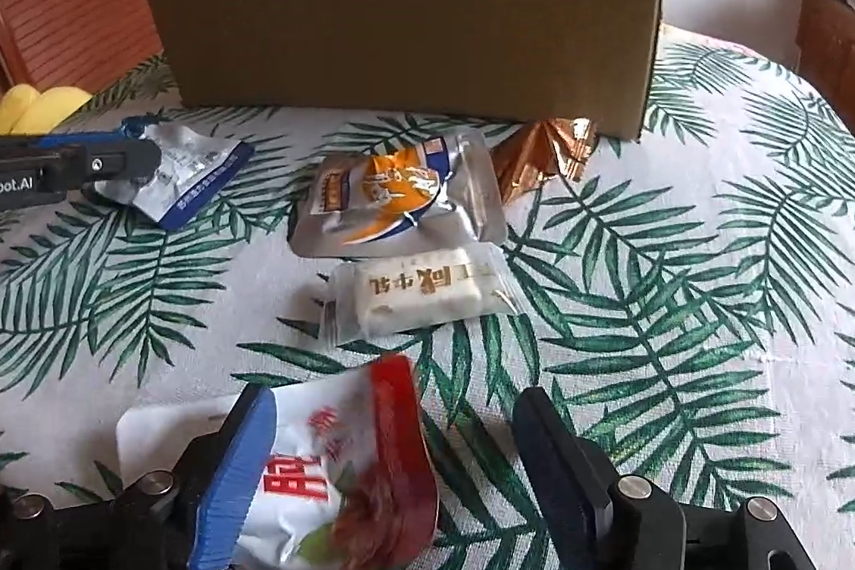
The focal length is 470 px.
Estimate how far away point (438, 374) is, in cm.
13.6
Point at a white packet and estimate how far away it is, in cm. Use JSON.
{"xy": [378, 297], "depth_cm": 14.4}
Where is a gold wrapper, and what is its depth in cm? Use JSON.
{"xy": [555, 146], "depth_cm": 17.2}
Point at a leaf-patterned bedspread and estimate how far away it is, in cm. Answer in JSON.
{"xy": [737, 314], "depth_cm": 13.3}
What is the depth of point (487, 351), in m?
0.140
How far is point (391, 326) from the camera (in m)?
0.145
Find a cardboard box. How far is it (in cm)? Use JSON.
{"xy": [496, 3], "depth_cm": 18.3}
